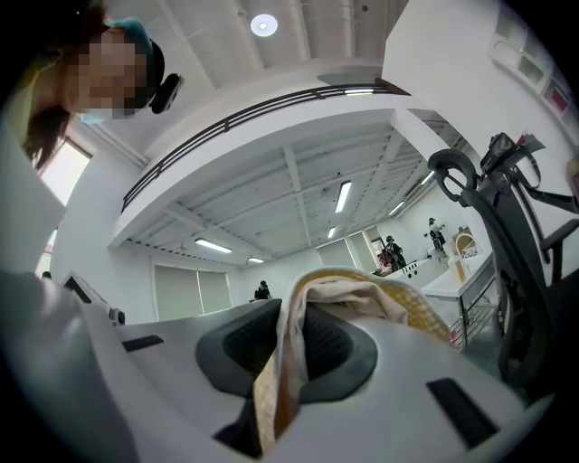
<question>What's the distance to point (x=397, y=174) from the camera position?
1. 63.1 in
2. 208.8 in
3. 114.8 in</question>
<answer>3.</answer>
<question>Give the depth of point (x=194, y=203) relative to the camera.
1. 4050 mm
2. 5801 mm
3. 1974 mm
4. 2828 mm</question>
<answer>3.</answer>
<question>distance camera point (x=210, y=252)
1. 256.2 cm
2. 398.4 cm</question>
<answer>2.</answer>
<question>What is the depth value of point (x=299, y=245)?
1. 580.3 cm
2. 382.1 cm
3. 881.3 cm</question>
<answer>1.</answer>
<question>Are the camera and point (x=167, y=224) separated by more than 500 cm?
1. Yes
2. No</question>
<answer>2.</answer>
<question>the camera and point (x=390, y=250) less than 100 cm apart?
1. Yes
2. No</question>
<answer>2.</answer>
